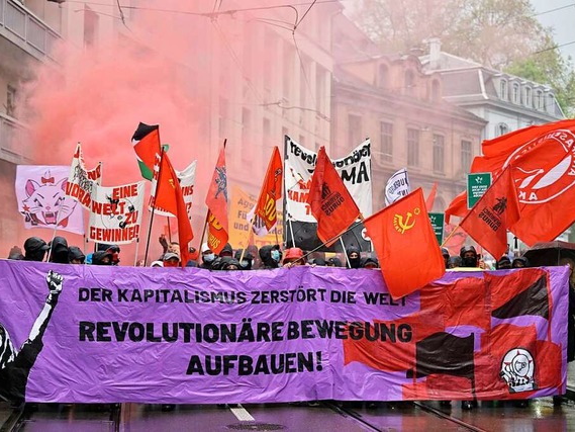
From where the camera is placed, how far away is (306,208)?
14.6 m

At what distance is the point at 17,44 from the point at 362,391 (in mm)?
14635

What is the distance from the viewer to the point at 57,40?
26.0 m

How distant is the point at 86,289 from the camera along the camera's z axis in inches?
458

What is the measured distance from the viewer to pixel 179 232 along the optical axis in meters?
12.2

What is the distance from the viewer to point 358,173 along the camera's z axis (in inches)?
593

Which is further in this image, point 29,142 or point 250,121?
point 250,121

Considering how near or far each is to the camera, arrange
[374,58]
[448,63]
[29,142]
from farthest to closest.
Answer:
[448,63], [374,58], [29,142]

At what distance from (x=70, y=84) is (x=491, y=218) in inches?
592

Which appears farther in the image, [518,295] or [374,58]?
[374,58]

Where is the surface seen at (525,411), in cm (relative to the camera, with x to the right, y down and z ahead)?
(264, 216, 1220)

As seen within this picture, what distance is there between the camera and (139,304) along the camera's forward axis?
11.8m

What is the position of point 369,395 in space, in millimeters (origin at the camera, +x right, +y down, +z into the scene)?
(895, 1956, 12015)

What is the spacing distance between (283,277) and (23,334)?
2.86 meters

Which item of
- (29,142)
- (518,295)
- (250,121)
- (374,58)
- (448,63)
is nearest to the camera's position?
(518,295)

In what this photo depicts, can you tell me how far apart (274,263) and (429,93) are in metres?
45.9

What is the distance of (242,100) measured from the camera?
3593cm

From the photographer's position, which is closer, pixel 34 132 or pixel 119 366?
pixel 119 366

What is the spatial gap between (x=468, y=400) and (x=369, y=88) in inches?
1637

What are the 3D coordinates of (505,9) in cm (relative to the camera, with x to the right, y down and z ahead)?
(1304, -1232, 6573)

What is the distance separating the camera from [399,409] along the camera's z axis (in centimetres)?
1217

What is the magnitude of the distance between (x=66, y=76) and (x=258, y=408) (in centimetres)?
1590

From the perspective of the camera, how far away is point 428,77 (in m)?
58.1
